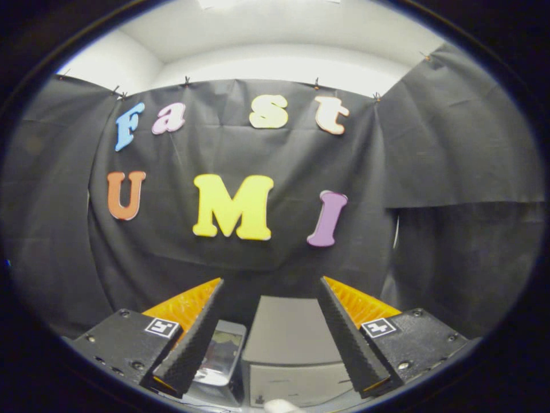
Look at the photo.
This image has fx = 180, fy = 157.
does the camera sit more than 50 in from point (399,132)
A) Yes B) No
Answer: B
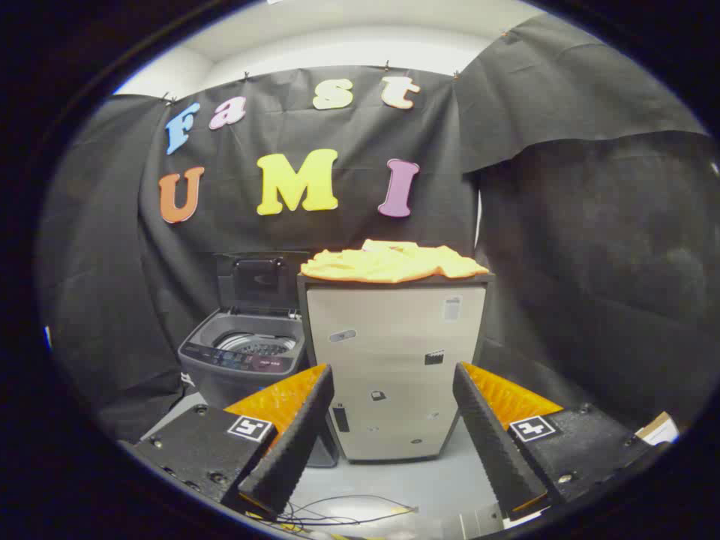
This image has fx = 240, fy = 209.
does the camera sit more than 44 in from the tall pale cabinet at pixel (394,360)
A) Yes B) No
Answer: B
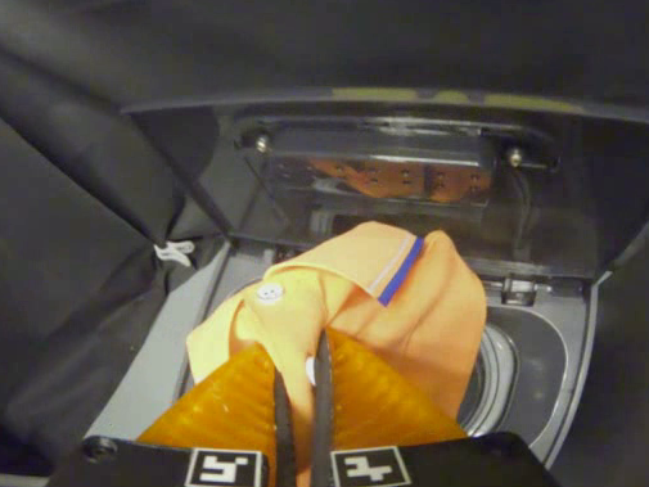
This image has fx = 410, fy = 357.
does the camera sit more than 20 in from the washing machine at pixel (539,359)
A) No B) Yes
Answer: A
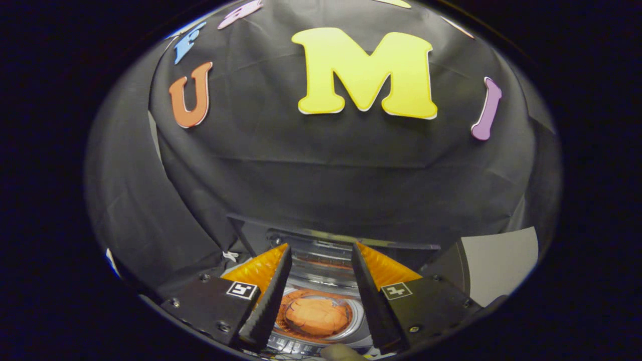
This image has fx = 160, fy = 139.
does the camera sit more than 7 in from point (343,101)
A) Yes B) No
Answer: A
